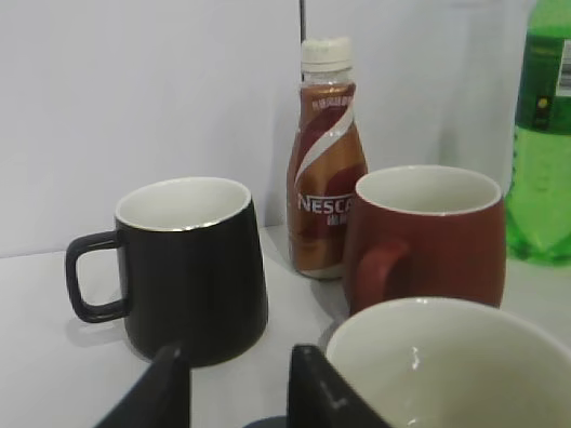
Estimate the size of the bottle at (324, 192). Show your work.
True size ≈ 15.9 cm
Edges: (315, 277), (342, 38)
Size in the image = √((342 - 315)² + (277 - 38)²) = 241 px
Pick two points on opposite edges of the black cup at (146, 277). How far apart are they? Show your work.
True size ≈ 11.3 cm
Edges: (67, 288), (262, 262)
Size in the image = √((262 - 67)² + (288 - 262)²) = 197 px
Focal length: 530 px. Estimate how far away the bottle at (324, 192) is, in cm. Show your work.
Depth = focal length · true size / size in the image = 530 · 15.9 / 241 = 35.0 cm
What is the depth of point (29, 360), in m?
0.323
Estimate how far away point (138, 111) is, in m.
0.425
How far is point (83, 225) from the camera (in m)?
0.459
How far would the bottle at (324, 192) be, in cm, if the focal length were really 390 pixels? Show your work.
Depth = focal length · true size / size in the image = 390 · 15.9 / 241 = 25.7 cm
